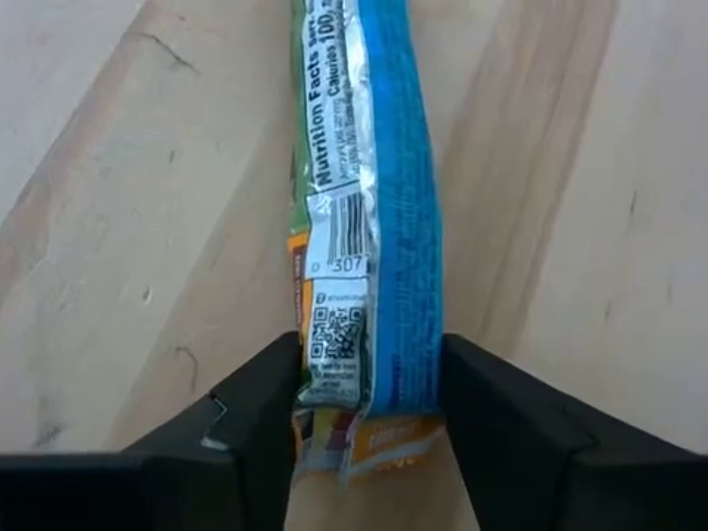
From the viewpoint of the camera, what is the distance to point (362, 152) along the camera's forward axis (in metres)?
0.10

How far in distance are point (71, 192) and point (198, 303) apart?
4.2 cm

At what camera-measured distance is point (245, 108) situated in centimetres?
12.5

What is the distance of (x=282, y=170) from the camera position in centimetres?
12.2

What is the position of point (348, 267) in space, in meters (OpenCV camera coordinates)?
(-0.001, 0.000, 0.093)

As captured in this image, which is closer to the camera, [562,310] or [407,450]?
[407,450]

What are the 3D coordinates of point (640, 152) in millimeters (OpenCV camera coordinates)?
(81, -32, 139)

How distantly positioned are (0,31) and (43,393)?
0.313ft

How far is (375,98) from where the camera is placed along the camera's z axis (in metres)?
0.10

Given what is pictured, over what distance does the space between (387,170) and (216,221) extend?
47 millimetres

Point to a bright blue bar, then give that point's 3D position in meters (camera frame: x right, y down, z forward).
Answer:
(368, 221), at (0.003, -0.008, 0.093)

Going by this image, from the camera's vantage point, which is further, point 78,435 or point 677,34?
point 677,34

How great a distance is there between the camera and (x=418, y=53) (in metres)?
0.14

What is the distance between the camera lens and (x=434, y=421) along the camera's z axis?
102mm

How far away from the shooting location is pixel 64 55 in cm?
12.2

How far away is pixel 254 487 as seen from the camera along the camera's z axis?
6.3 cm

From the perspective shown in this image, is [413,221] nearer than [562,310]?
Yes

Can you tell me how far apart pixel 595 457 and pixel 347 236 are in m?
0.06
